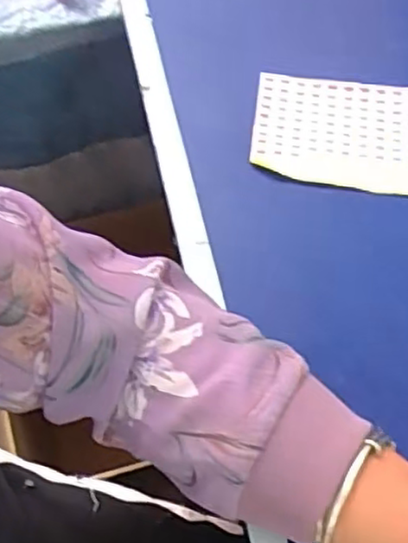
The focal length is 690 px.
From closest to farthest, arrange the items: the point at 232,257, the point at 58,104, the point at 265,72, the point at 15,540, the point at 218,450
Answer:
the point at 218,450, the point at 15,540, the point at 232,257, the point at 265,72, the point at 58,104

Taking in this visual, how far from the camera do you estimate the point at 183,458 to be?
1.102ft

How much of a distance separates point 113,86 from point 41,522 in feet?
1.310

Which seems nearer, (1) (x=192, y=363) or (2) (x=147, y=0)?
(1) (x=192, y=363)

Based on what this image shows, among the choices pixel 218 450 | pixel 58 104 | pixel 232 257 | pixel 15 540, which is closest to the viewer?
pixel 218 450

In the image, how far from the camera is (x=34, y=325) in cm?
32.0

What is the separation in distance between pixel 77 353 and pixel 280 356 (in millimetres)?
103

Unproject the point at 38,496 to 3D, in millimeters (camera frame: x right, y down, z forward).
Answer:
(-113, 154, 467)

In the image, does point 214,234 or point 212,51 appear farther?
point 212,51

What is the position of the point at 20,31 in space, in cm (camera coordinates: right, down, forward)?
(-15.2, -19.8, 58.7)

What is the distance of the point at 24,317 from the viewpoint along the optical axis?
1.034 feet

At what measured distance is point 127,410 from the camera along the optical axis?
1.141 ft

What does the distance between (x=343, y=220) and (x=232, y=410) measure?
0.194 meters

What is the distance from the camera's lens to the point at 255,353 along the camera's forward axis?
34.7 centimetres

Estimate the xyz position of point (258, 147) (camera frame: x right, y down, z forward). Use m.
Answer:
(0.038, -0.087, 0.490)

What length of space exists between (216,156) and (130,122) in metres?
0.225

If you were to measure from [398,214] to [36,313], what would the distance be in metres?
0.264

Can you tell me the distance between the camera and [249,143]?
0.494 meters

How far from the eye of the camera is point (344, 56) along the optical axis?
55.2cm

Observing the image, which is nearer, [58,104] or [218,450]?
[218,450]

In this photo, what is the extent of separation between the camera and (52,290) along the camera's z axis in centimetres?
32.6

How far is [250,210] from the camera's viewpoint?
1.599 ft

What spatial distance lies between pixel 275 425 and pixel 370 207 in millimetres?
205
